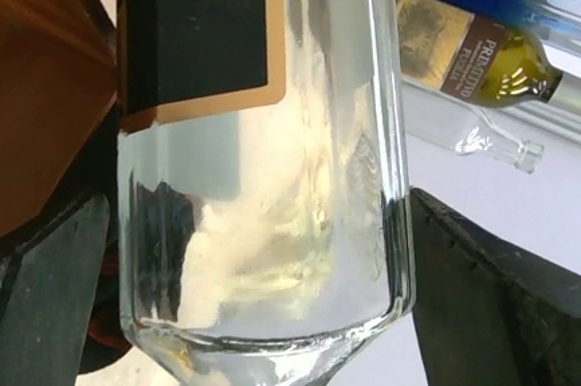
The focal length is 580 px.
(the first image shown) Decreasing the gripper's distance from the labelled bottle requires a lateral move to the right.
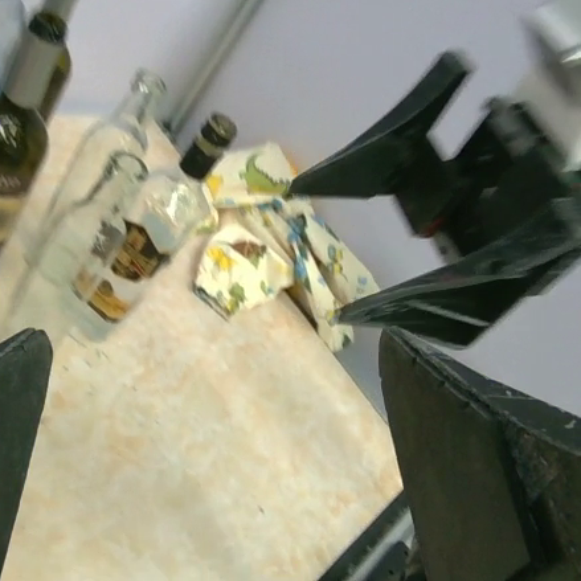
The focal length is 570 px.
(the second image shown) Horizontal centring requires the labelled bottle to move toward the right.
